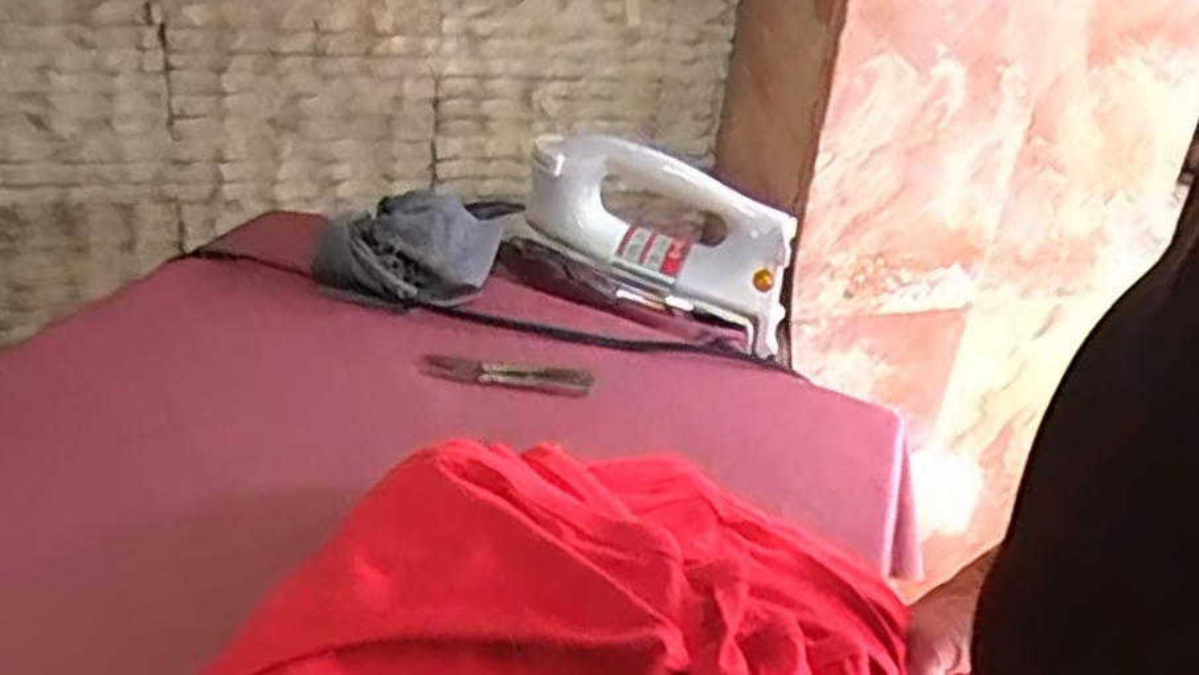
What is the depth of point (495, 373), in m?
0.616
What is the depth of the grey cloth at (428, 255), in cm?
67.5
